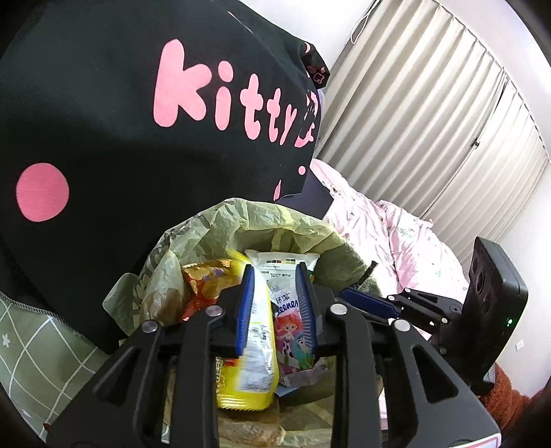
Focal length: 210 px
Question: am i right that the black shirt located at (138, 103) is further from camera than the white pack located at (284, 264)
1. No
2. Yes
Answer: 1

Question: How far into the scene is the yellow pack located at (257, 348), counting from the camera?
1. 12.6 inches
2. 9.0 inches
3. 6.4 inches
4. 4.6 inches
Answer: 4

Question: For the pink quilt located at (396, 234) and the orange wrapper located at (203, 286), whose distance to the camera is larger?
1. the orange wrapper
2. the pink quilt
Answer: 2

Question: What is the depth value of point (197, 76)?
1. 28.3 inches
2. 15.7 inches
3. 4.8 inches
4. 8.7 inches
Answer: 3

Question: the bin located at (193, 238) further than 10 inches from cam
1. Yes
2. No
Answer: 2

Question: Determine the distance from point (314, 389) to the black shirt located at (138, 103).
1. 5.0 inches
2. 10.4 inches
3. 3.5 inches
4. 7.2 inches
Answer: 2

